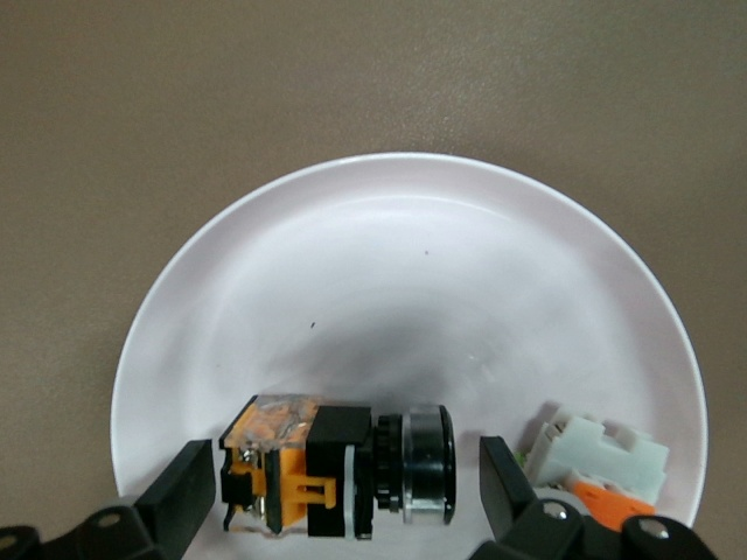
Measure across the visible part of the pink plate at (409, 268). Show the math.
Real size ~ 17.3 cm
Edge pixels: (120, 357), (695, 357)
Size in the image = 695 - 120 = 575 px
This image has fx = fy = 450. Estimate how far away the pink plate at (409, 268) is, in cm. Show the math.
Distance = focal length * real size / size in the image = 450 * 17.3 / 575 = 13.5 cm
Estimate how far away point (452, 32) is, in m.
0.142
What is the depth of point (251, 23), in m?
0.144
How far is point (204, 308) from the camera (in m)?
0.150
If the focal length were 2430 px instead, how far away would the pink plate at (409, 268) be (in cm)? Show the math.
Distance = focal length * real size / size in the image = 2430 * 17.3 / 575 = 73.1 cm
